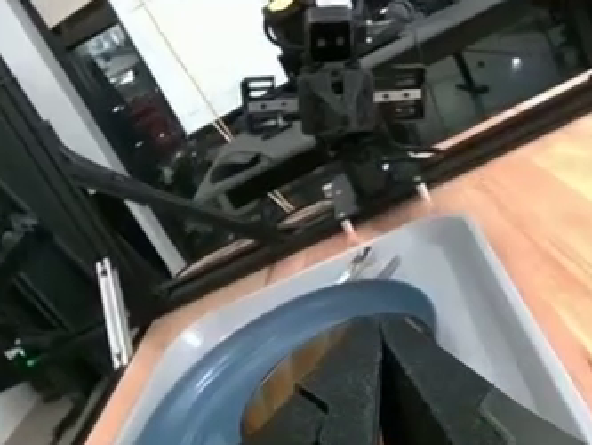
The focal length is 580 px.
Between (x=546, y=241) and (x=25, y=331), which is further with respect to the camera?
(x=25, y=331)

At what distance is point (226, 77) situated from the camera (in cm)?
324.4

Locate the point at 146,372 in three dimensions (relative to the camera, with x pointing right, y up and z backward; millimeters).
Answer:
(-169, -171, -661)

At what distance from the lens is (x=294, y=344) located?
51.0 centimetres

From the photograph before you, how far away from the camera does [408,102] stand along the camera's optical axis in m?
0.599

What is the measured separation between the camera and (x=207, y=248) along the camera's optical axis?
959 millimetres

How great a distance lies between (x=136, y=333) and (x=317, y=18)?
489mm

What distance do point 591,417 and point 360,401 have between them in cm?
26.8

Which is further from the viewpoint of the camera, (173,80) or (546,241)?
(173,80)

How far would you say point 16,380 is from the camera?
0.880 m

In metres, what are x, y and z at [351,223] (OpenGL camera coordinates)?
(0.074, -0.002, -0.764)

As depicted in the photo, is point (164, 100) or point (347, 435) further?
point (164, 100)

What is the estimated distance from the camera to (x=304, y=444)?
60 millimetres

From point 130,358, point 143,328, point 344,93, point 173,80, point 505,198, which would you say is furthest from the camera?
point 173,80

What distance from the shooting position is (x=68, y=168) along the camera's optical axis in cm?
74.4

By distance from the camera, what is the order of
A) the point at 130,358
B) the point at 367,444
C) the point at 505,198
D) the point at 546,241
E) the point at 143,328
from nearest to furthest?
the point at 367,444
the point at 546,241
the point at 505,198
the point at 130,358
the point at 143,328

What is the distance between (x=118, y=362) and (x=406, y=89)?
0.477 m

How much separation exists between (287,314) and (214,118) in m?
2.937

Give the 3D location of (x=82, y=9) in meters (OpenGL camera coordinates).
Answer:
(-1.229, 1.225, -3.436)

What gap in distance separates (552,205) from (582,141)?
14.8 centimetres

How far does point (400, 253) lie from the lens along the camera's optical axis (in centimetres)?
58.9

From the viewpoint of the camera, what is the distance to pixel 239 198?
1162 millimetres

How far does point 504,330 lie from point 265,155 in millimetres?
808
